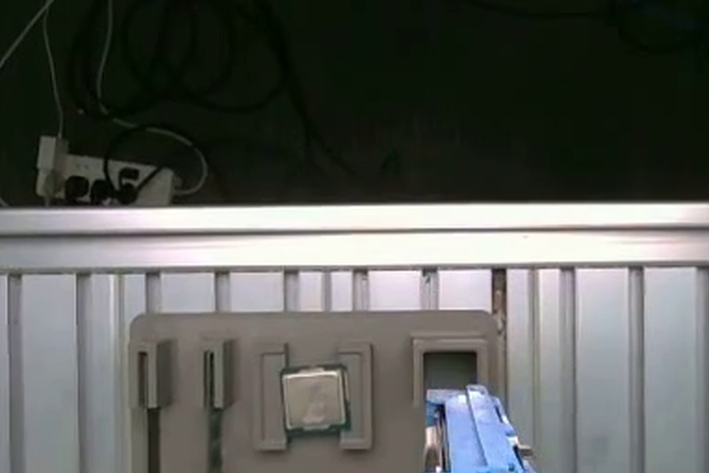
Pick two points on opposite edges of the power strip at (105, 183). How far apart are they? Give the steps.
Real size ≈ 22.2 cm
Edge pixels: (37, 166), (171, 200)
Size in the image = √((171 − 37)² + (200 − 166)²) = 138 px
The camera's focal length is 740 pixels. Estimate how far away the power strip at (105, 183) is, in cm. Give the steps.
Distance = focal length × real size ÷ size in the image = 740 × 22.2 ÷ 138 = 119.0 cm
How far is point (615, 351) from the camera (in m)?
0.426
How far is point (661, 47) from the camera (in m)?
1.271
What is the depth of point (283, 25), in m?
1.252
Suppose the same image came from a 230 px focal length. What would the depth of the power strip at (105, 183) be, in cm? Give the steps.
Distance = focal length × real size ÷ size in the image = 230 × 22.2 ÷ 138 = 37.0 cm
